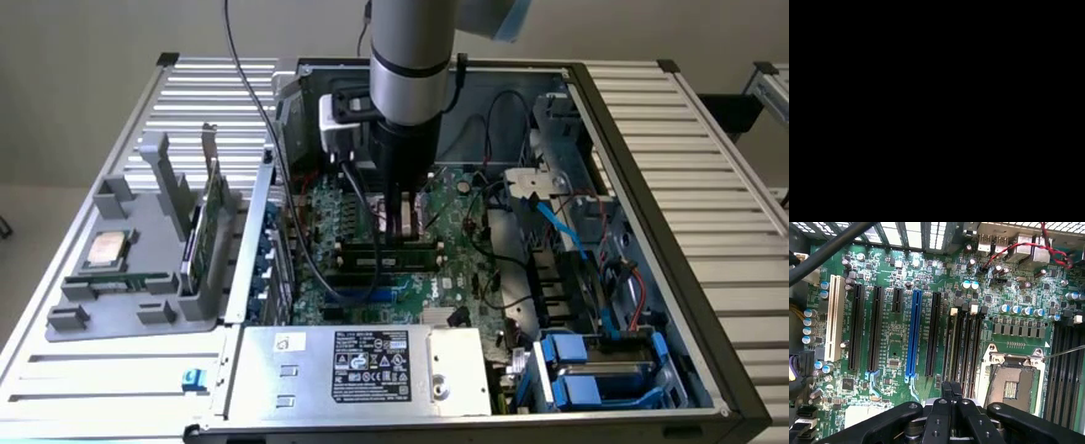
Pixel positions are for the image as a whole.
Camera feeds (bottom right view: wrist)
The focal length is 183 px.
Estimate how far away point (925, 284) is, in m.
0.199
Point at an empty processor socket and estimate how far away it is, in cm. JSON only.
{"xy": [1011, 381], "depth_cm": 20.9}
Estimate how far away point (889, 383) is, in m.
0.200
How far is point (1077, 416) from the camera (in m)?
0.215
